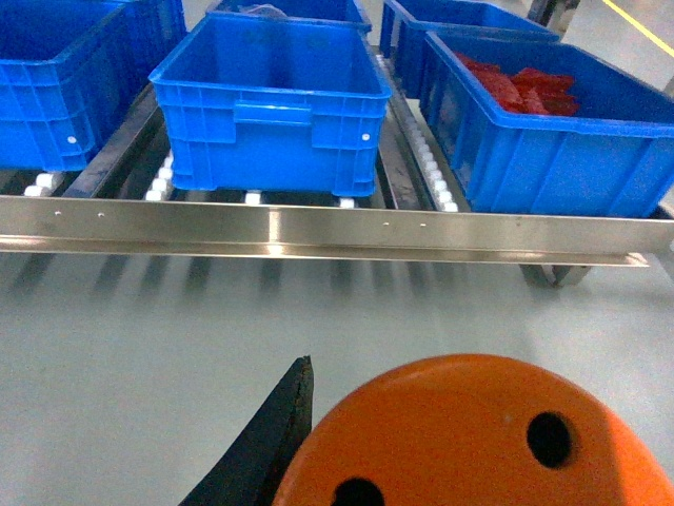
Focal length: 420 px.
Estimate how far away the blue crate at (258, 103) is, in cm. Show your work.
Actual span ≈ 30.0 cm
Endpoints: (158, 99), (384, 110)
Span in the image = √((384 - 158)² + (110 - 99)²) = 226 px
Distance from the camera = focal length · actual span / span in the image = 420 · 30.0 / 226 = 55.8 cm
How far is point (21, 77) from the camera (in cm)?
55.4
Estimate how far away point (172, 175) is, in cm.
63.0
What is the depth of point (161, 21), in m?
1.028
